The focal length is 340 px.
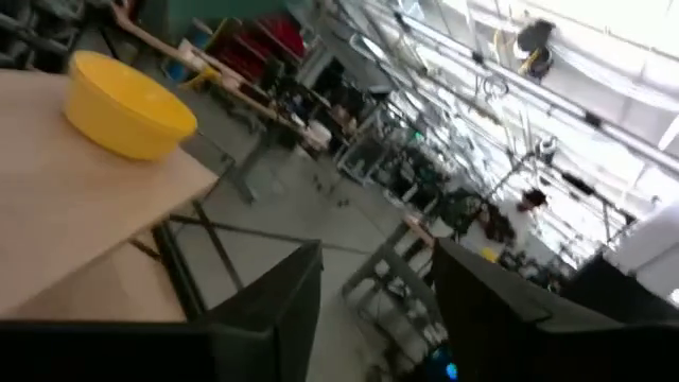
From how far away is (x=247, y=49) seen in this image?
4534 mm

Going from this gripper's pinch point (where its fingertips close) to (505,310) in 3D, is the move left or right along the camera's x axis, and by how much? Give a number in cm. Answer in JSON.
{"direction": "right", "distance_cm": 2.1}

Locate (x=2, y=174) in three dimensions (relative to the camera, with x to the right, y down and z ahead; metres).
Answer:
(-0.223, -0.012, 0.225)

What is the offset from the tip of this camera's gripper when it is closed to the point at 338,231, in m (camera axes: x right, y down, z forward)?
(-0.038, 0.421, 3.794)

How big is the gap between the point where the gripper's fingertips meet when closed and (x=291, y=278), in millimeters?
39

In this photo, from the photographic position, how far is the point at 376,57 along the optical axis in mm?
5203

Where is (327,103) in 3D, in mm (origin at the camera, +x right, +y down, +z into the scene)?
(-217, -1383, 5315)

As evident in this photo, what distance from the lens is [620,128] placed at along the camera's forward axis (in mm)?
2755

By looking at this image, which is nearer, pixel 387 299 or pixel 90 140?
pixel 90 140

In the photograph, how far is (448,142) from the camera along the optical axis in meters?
4.902

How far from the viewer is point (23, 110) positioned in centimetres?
28.9

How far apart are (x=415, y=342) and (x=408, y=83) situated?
3.698 meters

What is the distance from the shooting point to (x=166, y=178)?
14.06 inches

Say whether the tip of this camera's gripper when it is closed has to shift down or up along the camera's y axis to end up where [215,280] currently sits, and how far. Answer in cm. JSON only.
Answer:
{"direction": "down", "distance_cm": 45.9}

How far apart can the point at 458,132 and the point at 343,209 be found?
6.445 feet

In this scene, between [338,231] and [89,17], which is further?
[338,231]

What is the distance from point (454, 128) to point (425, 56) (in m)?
1.118

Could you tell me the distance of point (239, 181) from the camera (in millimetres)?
3061

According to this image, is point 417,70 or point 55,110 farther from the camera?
point 417,70

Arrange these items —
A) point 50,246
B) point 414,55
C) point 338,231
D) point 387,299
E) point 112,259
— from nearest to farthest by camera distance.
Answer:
point 50,246 → point 112,259 → point 387,299 → point 338,231 → point 414,55

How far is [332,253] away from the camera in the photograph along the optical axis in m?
3.281

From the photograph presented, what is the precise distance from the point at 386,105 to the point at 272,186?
2.461 metres

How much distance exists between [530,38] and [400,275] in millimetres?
2888

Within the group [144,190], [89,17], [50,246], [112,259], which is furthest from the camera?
[89,17]

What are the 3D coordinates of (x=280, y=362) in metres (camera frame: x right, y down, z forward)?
(-0.011, 0.030, 0.062)

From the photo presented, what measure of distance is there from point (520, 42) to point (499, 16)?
41.3 cm

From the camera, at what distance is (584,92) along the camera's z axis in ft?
12.240
